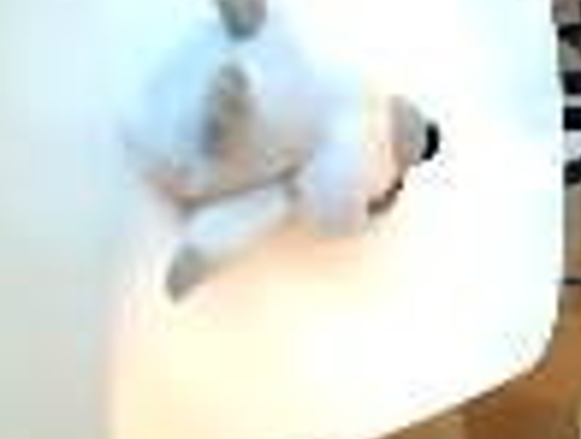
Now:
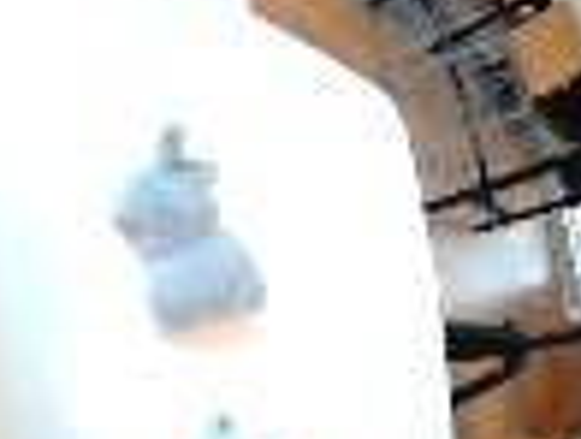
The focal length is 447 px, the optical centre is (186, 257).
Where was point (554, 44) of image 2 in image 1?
out of view
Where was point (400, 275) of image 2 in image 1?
out of view
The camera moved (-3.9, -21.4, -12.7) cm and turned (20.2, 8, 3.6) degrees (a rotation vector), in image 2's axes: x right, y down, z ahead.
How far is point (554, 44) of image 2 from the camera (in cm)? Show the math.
In image 1: out of view, so can't triangulate
Depth by eye ≈ 162.4 cm
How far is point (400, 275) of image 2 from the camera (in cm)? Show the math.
In image 1: out of view, so can't triangulate
Depth by eye ≈ 59.9 cm
